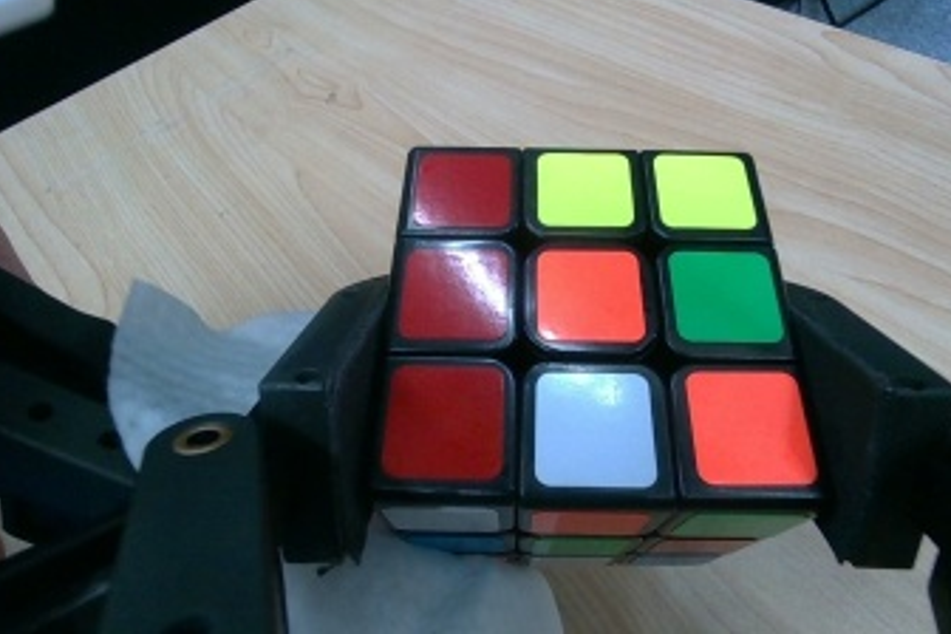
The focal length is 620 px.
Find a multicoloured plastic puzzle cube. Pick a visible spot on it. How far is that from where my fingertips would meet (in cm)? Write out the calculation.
Where the fingertips would meet: pixel (562, 341), depth ≈ 11.2 cm
Multicoloured plastic puzzle cube: pixel (595, 440), depth ≈ 6.7 cm
Ahead = object depth − fingertip depth = 6.7 − 11.2 = -4.5 cm
Right of the fingertips ≈ 0.0 cm
Down from the fingertips ≈ 0.7 cm
Distance = √(ahead² + right² + down²) = √((-4.5)² + 0.0² + 0.7²) = 4.6 cm
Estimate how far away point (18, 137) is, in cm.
34.6
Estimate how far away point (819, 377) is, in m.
0.07
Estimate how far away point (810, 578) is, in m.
0.17
